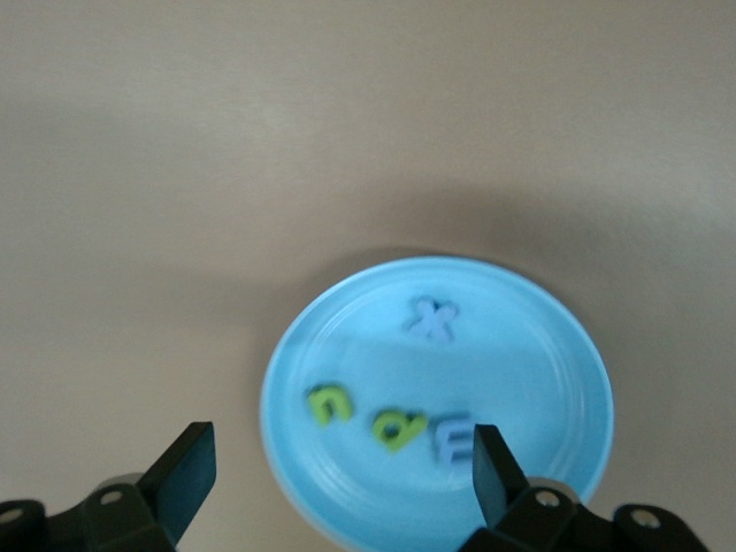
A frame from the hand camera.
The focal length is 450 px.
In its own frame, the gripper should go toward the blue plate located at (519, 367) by 9.8 cm to the right and 0.1 cm up.
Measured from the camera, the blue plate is 26.6 cm away.
